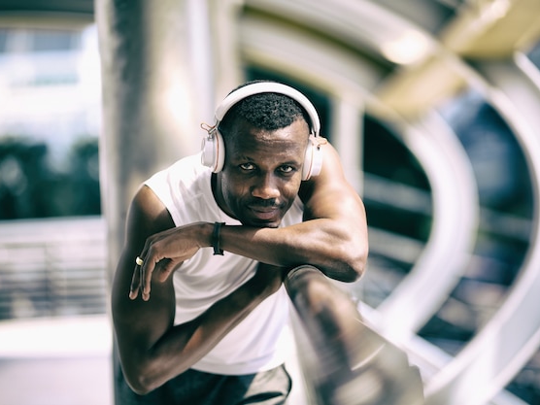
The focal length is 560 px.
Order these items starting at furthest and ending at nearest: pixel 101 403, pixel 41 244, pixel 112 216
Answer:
pixel 41 244 → pixel 101 403 → pixel 112 216

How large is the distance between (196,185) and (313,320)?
31.3 inches

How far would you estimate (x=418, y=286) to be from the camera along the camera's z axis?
1270 cm

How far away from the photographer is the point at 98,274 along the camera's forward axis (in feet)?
32.8

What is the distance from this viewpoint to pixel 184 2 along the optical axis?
2.47 metres

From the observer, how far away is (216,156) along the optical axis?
4.63 ft

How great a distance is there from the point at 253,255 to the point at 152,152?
124 centimetres

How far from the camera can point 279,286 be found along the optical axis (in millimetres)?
1401

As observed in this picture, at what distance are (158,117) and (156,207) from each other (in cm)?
98

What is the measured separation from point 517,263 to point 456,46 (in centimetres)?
1814

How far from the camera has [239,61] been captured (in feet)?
38.9

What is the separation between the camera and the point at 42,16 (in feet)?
22.7

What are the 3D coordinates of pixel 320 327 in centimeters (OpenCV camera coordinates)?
(8, 19, 86)

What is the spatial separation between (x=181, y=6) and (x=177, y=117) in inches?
19.5

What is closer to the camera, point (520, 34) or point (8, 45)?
point (520, 34)

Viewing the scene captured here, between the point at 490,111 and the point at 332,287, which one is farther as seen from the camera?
the point at 490,111

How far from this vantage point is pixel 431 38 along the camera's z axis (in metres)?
6.62

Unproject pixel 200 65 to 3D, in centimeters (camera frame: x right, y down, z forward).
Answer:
(-32, -63, 256)

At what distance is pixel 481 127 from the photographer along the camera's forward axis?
19.4 metres

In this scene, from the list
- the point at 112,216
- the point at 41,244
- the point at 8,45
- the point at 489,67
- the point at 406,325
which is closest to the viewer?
the point at 112,216

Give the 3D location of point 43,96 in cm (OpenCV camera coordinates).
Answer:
(-744, -347, 1823)

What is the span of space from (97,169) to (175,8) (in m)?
17.7

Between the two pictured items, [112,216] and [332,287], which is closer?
[332,287]
